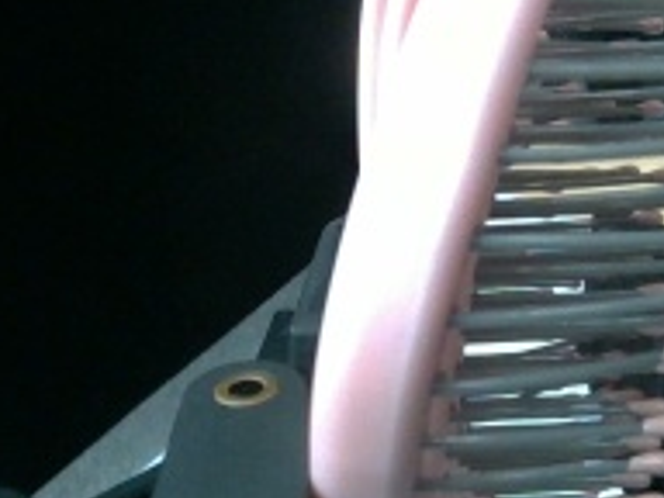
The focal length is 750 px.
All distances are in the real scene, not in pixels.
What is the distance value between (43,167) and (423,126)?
104.7 cm

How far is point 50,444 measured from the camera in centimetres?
116.4

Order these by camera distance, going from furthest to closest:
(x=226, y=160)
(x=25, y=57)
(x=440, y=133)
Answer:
1. (x=226, y=160)
2. (x=25, y=57)
3. (x=440, y=133)

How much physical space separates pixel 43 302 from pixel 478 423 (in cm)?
109.5

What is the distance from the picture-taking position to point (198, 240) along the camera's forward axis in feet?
3.898

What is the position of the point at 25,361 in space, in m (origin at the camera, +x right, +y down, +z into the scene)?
(-0.419, 0.155, 1.099)

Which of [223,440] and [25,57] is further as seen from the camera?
[25,57]

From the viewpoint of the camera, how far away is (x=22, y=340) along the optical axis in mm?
1088

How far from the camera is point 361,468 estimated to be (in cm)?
6.2

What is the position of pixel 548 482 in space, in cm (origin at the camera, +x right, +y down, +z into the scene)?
(2.1, 2.2, 7.1)

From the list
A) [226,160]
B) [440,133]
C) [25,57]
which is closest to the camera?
[440,133]

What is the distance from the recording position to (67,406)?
1.158 m

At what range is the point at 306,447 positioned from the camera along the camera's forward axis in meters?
0.066

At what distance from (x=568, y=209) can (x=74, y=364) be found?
1.154 m

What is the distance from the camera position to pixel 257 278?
4.175ft

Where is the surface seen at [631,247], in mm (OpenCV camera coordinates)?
(28, 0, 67)

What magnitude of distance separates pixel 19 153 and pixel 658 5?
1036 mm

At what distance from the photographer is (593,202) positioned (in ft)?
0.227

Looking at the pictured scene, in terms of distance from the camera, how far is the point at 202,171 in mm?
1153

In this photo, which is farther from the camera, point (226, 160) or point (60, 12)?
point (226, 160)

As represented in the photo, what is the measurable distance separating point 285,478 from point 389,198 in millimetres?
24
